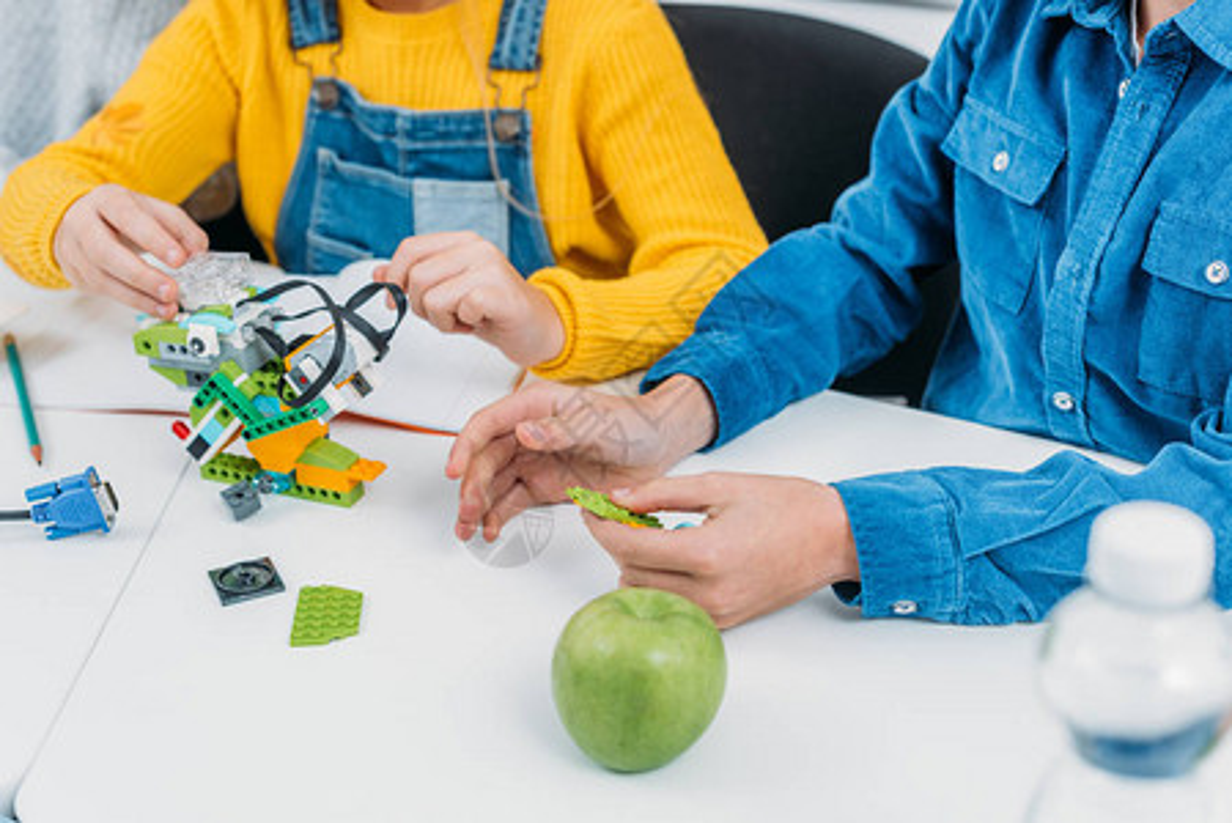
- Any idea how far the denim shirt cuff near (901, 547) is from the toy robot model near (270, 385) in mm? Format: JSON
- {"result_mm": 340}
- Quick one: depth of the denim shirt cuff near (901, 547) in mm? Format: JSON
- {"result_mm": 931}
- Width across the denim shirt cuff near (901, 547), please. Use mm. Format: JSON
- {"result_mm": 72}
- Would the toy robot model go between two walls 300mm apart? Format: JSON
- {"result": true}
